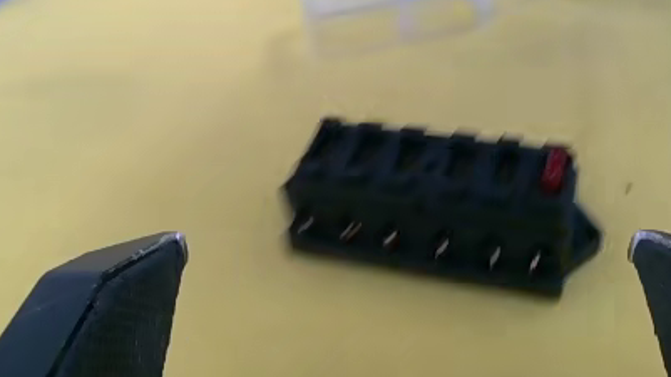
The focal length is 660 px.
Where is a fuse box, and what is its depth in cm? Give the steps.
Position in the image: (435, 203)
Opposite edges: (292, 173), (598, 229)
Size in pixels = sqrt((598 - 292)^2 + (229 - 173)^2) = 311 px
Actual size ≈ 10.3 cm
Depth = focal length * actual size / size in pixels = 660 * 10.3 / 311 = 21.9 cm
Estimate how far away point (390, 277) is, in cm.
21.8
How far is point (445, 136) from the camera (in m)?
0.224
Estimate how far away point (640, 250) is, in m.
0.100
